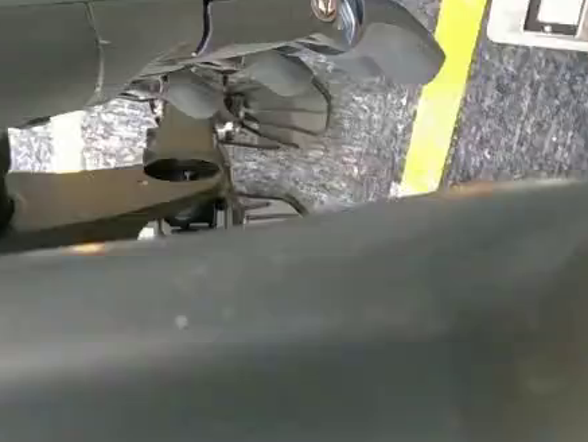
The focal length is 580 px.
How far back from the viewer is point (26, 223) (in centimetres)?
24.7

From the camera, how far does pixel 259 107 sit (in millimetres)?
630

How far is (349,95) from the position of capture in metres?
0.614

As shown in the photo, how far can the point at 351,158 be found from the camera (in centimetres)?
64.0

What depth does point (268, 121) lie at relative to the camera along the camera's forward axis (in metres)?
0.634

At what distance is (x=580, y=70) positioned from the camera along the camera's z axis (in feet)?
1.767

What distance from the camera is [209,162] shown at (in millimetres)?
352

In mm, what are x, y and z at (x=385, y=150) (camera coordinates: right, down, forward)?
(98, -77, 627)

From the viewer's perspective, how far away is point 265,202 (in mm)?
677

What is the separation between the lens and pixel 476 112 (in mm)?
581

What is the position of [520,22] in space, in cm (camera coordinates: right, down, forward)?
(21.0, -18.5, 53.9)

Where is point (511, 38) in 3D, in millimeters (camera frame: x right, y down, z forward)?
(205, -172, 546)

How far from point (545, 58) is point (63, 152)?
1.879ft
